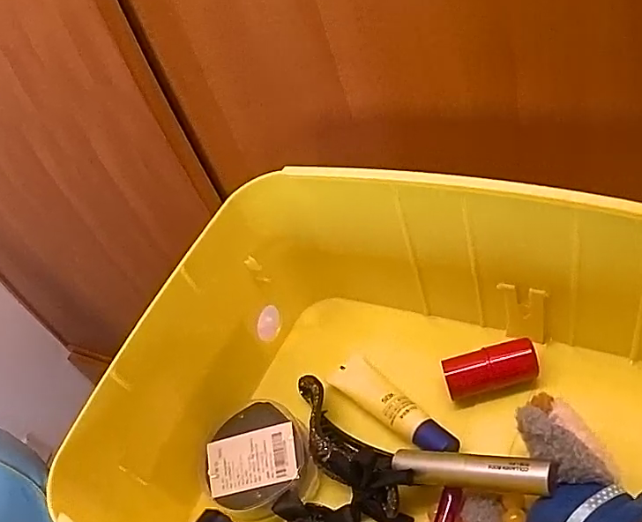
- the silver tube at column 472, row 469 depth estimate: 9.2 inches
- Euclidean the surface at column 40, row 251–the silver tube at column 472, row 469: 29.6 inches
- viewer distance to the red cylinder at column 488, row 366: 11.3 inches
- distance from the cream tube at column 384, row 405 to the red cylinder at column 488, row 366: 2.6 inches
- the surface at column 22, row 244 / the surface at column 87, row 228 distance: 9.8 inches
